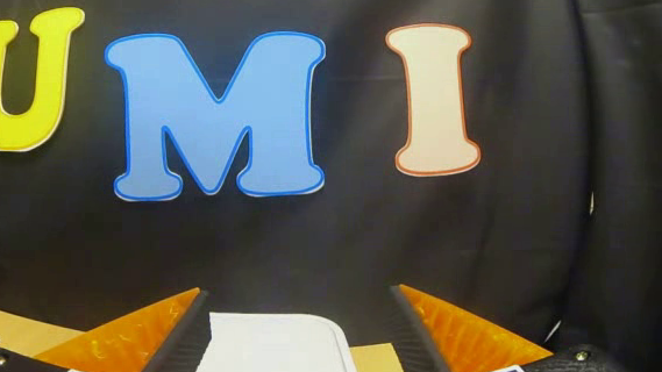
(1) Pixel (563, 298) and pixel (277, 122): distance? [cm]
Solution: 74.9
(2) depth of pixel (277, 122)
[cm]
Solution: 55.2
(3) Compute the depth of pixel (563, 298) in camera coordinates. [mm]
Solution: 696
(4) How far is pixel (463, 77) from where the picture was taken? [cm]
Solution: 61.6
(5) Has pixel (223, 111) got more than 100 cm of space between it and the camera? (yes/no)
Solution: no
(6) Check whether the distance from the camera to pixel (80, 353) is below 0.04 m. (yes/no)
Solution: no
